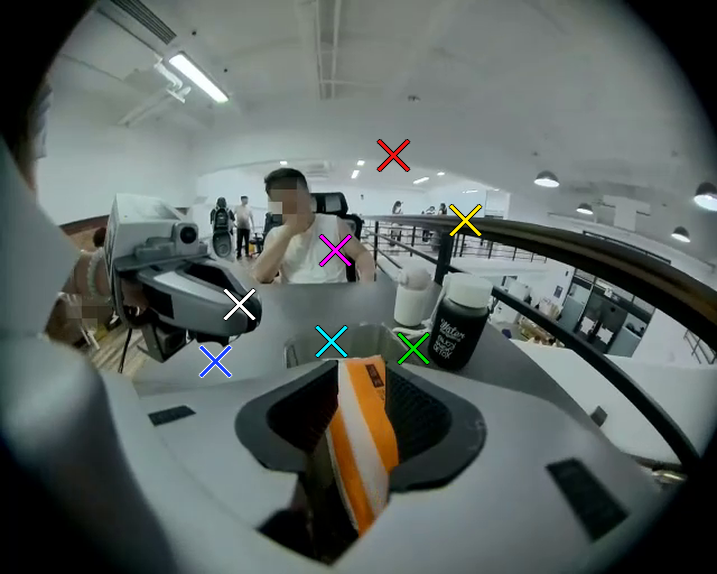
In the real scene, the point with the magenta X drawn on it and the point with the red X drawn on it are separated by 310.7 cm, point to point.
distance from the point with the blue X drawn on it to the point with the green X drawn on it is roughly 37.8 cm
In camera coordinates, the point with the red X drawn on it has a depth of 279.3 cm.
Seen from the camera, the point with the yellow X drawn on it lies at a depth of 57.0 cm.
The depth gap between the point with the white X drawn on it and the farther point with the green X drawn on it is 21.5 cm.
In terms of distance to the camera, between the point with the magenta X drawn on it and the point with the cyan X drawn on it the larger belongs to the point with the magenta X drawn on it.
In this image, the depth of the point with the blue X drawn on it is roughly 24.2 cm.
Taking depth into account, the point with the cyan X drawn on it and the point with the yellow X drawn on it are 65.4 cm apart.
